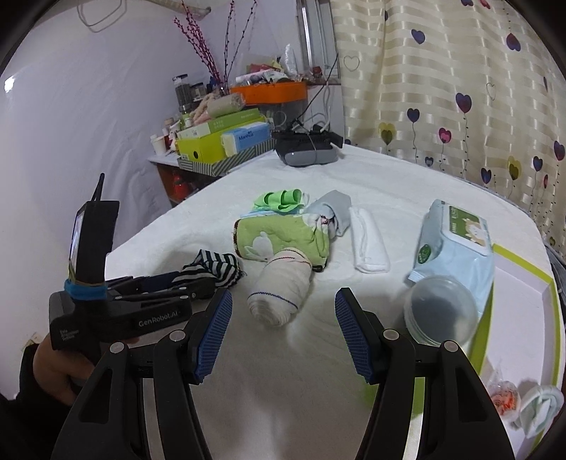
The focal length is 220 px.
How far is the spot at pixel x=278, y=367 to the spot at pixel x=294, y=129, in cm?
Roughly 47.7 cm.
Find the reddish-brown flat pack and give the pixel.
I don't see any reddish-brown flat pack in this image.
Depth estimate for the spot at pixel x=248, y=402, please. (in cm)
Roughly 14.5 cm.
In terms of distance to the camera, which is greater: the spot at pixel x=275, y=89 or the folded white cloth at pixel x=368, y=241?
The spot at pixel x=275, y=89.
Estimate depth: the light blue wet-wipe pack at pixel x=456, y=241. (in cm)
Roughly 16.3 cm.
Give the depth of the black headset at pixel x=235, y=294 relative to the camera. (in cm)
I can't tell, because I don't see any black headset.
